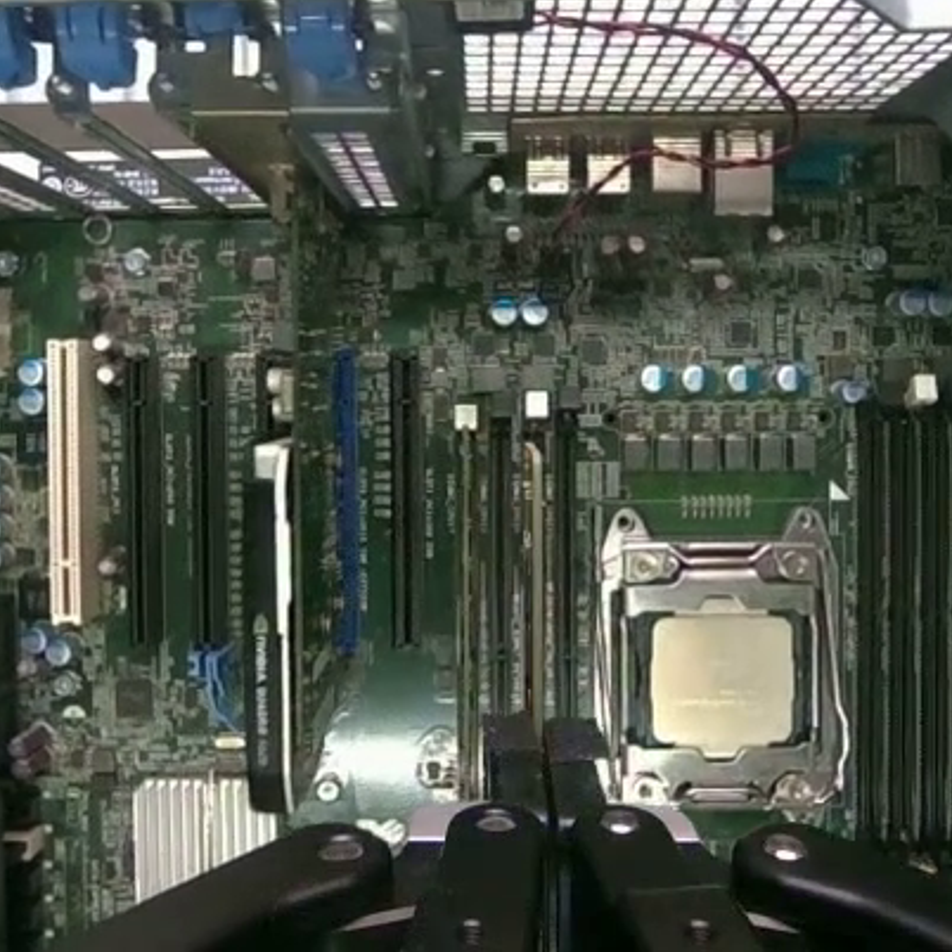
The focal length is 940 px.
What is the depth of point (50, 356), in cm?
27.7
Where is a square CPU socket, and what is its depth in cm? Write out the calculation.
Pixel: (723, 683)
Edges: (650, 685), (796, 685)
Span in pixels = 796 - 650 = 146 px
Actual span ≈ 4.5 cm
Distance from the camera = focal length * actual span / span in pixels = 940 * 4.5 / 146 = 29.0 cm
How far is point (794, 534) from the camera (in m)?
0.291
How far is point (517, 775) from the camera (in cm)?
13.9
